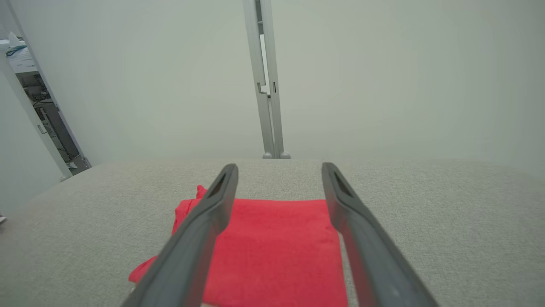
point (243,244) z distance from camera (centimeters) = 23.5
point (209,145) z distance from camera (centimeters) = 88.1
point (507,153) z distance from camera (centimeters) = 63.4
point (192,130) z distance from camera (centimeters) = 86.5
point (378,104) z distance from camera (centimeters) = 66.3
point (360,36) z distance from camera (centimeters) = 59.2
